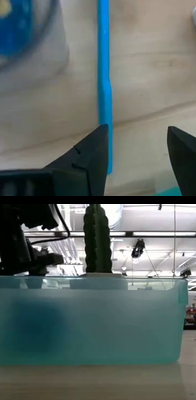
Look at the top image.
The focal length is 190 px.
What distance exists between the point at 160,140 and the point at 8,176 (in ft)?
0.490

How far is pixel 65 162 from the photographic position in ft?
0.212

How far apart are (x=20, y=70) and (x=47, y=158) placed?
0.251 feet

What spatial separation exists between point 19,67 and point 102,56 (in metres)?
0.067

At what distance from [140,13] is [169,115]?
96mm

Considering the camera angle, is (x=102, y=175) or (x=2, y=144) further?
(x=2, y=144)

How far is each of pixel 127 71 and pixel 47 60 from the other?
0.225ft

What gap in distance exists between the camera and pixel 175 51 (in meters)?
0.164

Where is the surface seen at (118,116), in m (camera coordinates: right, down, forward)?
(0.019, 0.017, 0.163)

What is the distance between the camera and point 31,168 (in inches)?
6.32

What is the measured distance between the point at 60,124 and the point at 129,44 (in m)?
0.092

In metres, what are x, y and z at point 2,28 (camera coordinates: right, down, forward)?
(-0.060, -0.044, 0.127)

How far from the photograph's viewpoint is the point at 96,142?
0.264 ft

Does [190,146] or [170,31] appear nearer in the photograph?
[190,146]

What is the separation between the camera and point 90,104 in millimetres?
162

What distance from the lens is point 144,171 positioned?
164mm

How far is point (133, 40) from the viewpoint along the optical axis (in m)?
0.163

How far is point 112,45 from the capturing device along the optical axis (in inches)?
6.42

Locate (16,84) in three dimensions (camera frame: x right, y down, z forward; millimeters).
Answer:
(-65, -11, 160)

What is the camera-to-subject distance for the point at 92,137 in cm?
8.7

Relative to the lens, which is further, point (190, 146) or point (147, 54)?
point (147, 54)
